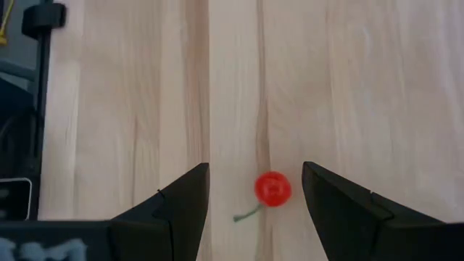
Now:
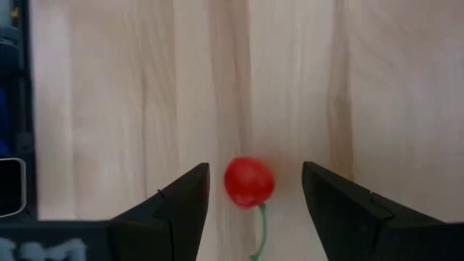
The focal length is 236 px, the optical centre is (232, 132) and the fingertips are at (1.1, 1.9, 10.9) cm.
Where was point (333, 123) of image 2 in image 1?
[259, 156]
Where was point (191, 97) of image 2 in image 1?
[170, 137]
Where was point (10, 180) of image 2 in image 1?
[20, 196]
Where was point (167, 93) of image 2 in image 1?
[152, 133]
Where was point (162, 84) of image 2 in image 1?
[150, 126]
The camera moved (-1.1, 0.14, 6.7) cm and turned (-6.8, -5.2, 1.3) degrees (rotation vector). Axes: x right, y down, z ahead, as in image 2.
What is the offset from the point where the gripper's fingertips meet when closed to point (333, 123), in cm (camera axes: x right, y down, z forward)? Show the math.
In image 1: (259, 156)
Lens distortion: small
Without the rotation = (259, 156) rotated by (6.8, 5.2, -1.3) degrees = (281, 127)
Parallax in x = 281 - 333 = -52 px
Pixels from centre = 281 - 232 = 49 px
Depth = (focal length · move right - pixels from centre · move ahead) / parallax = (236 · (-1.1) - 49 · 6.7) / (-52) = (-259.6 - 328.3) / (-52) = -587.9 / (-52) = 11.3 cm
Right of the camera = (x - centre x) · depth / focal length = (333 - 232) · 11.3 / 236 = 4.8 cm
Down from the camera = (y - centre y) · depth / focal length = (123 - 132) · 11.3 / 236 = -0.4 cm
From the fingertips = (right, down, depth) - fingertips = (4.8, -0.4, 11.3) - (1.1, 1.9, 10.9) = (3.7, -2.3, 0.4) cm
Between the fingers? no
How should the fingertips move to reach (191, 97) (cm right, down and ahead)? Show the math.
In image 1: (170, 137)
Lens distortion: small
Without the rotation = (170, 137) rotated by (6.8, 5.2, -1.3) degrees = (192, 110)
Parallax in y = 110 - 97 = 13 px
Pixels from centre = 110 - 132 = -22 px
Depth = (focal length · move down - pixels from centre · move ahead) / parallax = (236 · 0.14 - (-22) · 6.7) / 13 = (33.04 - (-147.4)) / 13 = 180.44 / 13 = 13.9 cm
Right of the camera = (x - centre x) · depth / focal length = (191 - 232) · 13.9 / 236 = -2.4 cm
Down from the camera = (y - centre y) · depth / focal length = (97 - 132) · 13.9 / 236 = -2.1 cm
From the fingertips = (right, down, depth) - fingertips = (-2.4, -2.1, 13.9) - (1.1, 1.9, 10.9) = (-3.5, -4.0, 3.0) cm
Between the fingers? no
